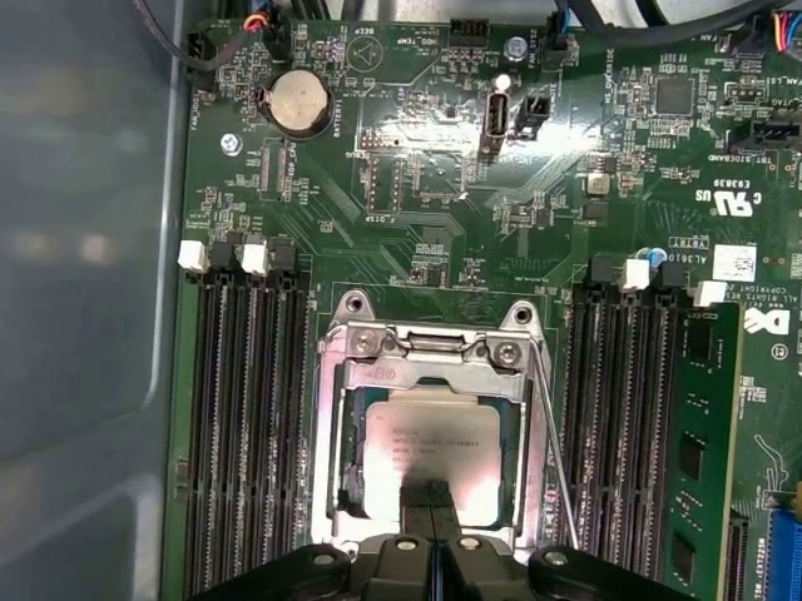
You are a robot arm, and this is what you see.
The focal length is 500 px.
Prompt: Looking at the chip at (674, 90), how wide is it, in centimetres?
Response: 1.2 cm

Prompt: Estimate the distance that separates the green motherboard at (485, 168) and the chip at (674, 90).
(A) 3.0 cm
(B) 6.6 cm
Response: (B)

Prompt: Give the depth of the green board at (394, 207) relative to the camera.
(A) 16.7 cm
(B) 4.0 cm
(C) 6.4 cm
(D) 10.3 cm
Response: (A)

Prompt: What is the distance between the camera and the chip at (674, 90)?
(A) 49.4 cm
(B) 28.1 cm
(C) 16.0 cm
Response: (C)

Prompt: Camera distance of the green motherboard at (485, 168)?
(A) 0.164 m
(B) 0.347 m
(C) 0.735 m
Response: (A)

